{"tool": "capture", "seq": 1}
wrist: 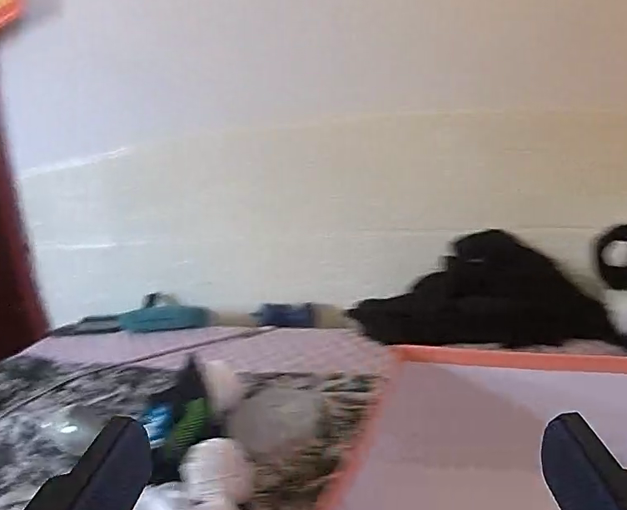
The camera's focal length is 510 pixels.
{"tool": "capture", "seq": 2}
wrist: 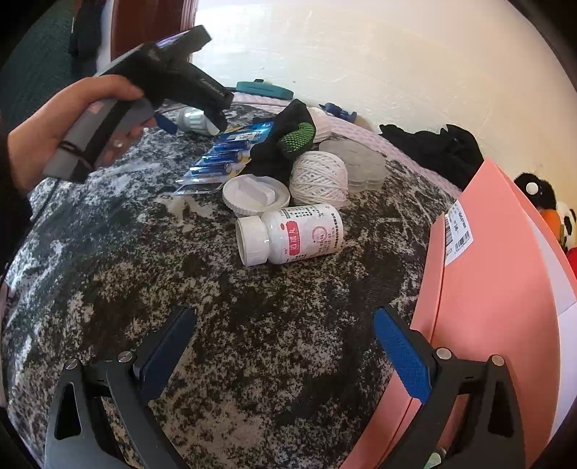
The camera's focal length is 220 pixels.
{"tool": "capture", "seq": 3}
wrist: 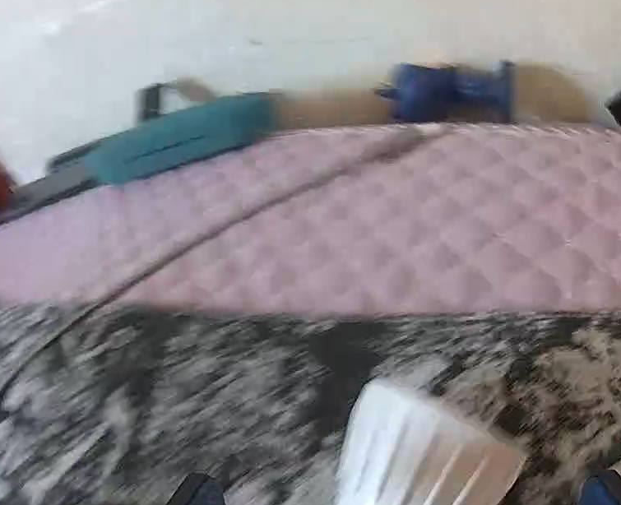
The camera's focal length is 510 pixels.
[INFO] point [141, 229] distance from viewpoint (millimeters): 333
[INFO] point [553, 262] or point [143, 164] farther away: point [143, 164]
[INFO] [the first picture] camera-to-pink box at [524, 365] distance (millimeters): 385
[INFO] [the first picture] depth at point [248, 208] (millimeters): 871
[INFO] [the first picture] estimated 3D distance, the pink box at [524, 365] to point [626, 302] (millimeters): 295
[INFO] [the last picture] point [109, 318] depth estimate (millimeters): 281
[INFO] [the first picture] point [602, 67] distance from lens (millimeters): 623
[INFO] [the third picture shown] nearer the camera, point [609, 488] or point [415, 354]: point [609, 488]
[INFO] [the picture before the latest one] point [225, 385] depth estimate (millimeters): 112
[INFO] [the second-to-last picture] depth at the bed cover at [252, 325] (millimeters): 144
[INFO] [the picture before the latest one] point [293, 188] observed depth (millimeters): 207
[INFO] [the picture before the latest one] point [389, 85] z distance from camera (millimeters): 447
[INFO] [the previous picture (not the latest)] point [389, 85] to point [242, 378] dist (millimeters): 658
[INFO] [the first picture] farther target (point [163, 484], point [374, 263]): point [374, 263]
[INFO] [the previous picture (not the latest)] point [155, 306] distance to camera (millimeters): 135
